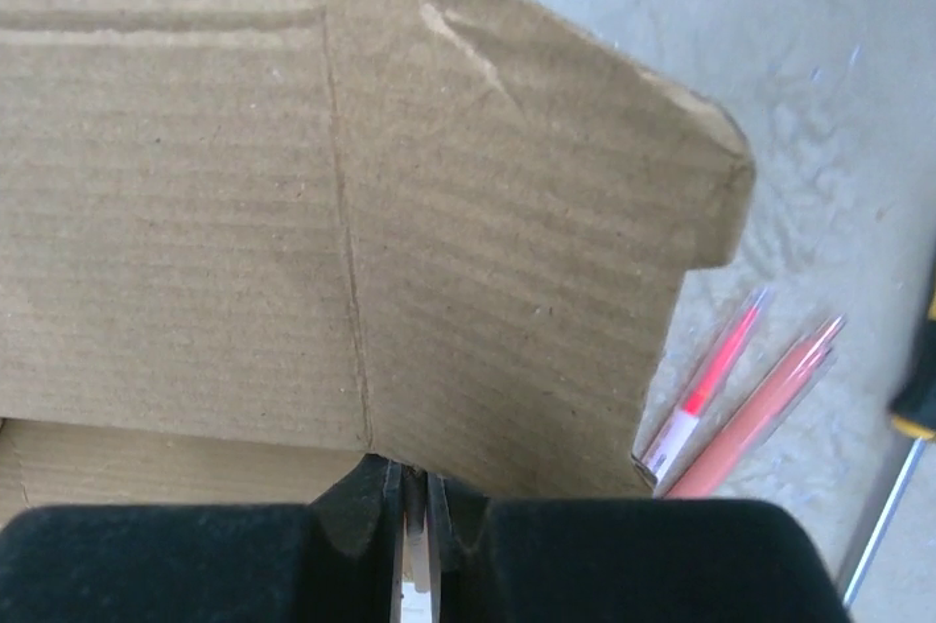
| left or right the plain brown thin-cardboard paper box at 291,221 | left |
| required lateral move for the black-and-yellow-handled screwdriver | right |
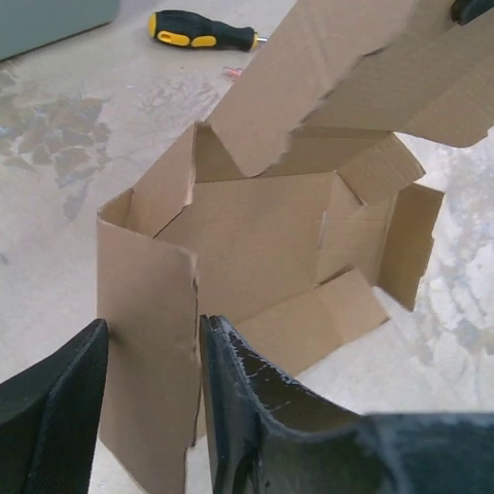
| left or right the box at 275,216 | right |
